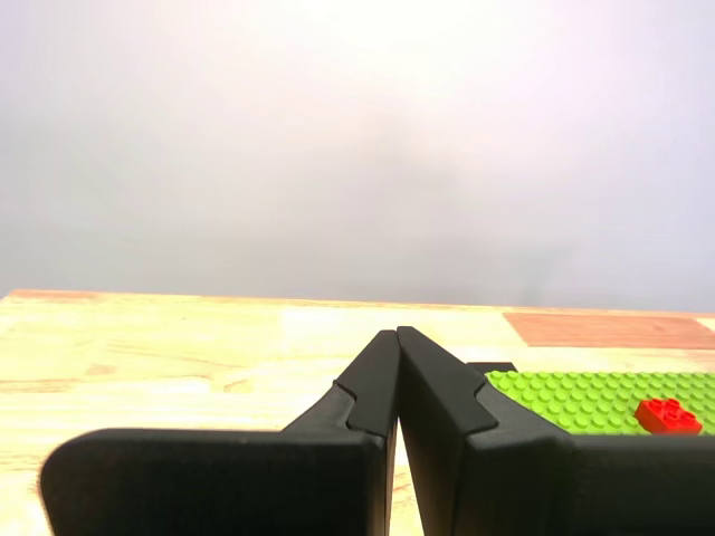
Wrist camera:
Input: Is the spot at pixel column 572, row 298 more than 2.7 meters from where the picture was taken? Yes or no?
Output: No.
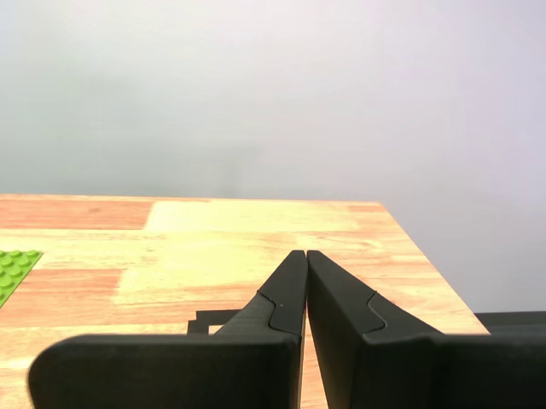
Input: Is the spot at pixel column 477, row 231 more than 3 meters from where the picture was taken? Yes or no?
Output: No.
